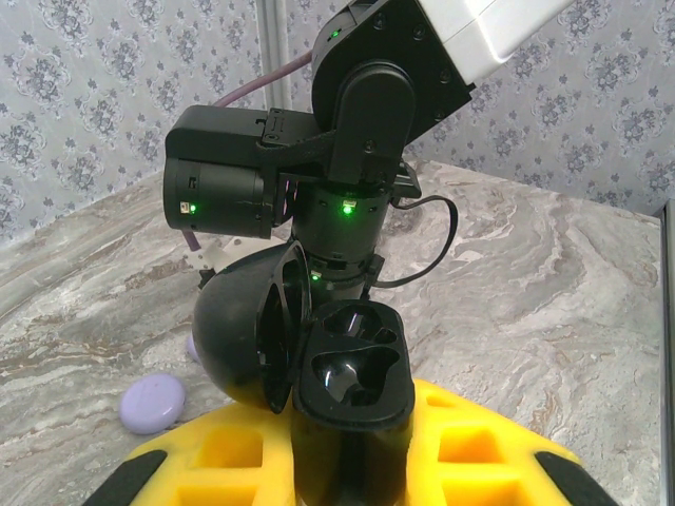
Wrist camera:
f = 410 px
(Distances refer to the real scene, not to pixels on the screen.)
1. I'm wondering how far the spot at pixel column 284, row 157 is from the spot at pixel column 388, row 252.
Around 32.5cm
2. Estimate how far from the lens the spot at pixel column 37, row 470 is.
Around 29.6cm
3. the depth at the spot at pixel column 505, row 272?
Around 48.0cm
